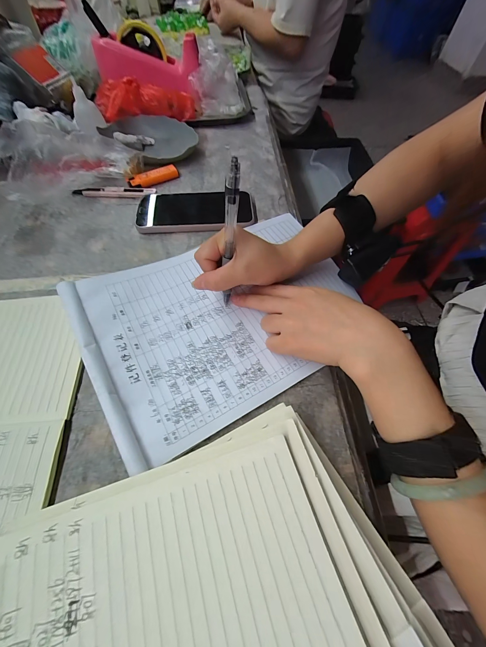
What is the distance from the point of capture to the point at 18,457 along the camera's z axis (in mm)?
209

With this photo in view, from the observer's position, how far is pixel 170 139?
47.3 centimetres

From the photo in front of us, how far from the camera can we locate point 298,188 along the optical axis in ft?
3.33

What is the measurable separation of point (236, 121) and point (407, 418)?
58.9 cm

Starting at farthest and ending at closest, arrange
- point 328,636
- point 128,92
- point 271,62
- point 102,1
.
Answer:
point 271,62 > point 102,1 > point 128,92 > point 328,636

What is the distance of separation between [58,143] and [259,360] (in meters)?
0.40

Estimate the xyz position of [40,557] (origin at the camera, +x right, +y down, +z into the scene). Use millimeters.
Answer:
(-118, 137, 151)

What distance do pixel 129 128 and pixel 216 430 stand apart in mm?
540

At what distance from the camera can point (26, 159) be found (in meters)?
0.32

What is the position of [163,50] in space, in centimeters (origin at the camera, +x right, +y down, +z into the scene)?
(-15.6, -53.3, 50.4)

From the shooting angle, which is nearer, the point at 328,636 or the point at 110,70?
the point at 328,636

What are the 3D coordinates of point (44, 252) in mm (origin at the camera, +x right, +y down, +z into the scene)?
(-260, -92, 339)

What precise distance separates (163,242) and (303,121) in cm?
102.6

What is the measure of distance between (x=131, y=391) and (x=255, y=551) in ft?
0.50

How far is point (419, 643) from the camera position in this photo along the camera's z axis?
0.14 metres

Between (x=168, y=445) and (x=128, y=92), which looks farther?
(x=128, y=92)

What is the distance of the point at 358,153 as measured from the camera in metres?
0.97

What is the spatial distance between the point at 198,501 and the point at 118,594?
0.193 feet

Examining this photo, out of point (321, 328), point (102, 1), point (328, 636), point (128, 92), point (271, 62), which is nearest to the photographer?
point (328, 636)

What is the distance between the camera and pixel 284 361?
254mm

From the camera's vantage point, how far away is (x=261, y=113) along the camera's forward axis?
1.854 ft

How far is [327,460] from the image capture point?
21.1 cm

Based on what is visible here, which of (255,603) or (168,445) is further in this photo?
(168,445)
